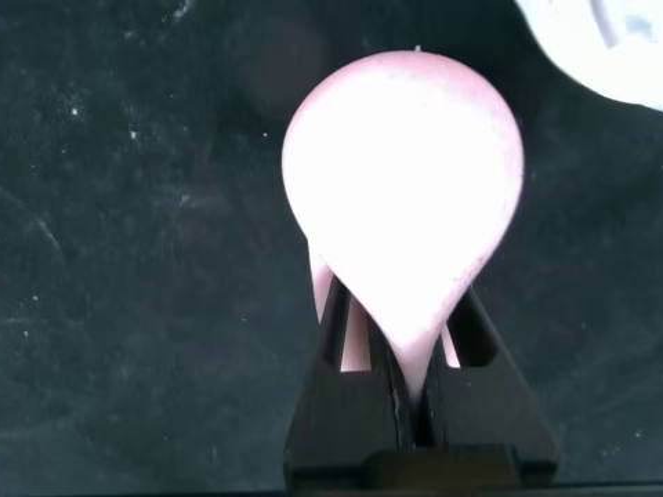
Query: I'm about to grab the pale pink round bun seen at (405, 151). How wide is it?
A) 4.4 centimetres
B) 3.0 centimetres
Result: A
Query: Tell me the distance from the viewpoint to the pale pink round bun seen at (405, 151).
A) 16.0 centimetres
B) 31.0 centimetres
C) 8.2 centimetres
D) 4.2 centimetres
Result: C
